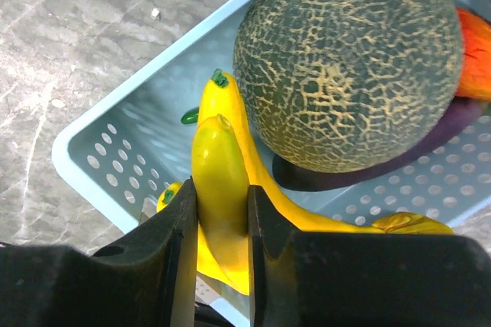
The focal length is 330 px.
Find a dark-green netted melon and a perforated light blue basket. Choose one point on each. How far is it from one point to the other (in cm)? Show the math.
Dark-green netted melon: pixel (348, 56), depth ≈ 13.5 cm
Perforated light blue basket: pixel (121, 149), depth ≈ 21.9 cm
Offset in the image plane ≈ 12.9 cm
Depth offset = 21.9 - 13.5 = 8.4 cm
Distance = sqrt(offset in the image plane^2 + depth offset^2) = sqrt(12.9^2 + 8.4^2) = 15.4 cm
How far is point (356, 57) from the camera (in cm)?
13.5
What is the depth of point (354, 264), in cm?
3.2
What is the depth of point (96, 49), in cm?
22.5
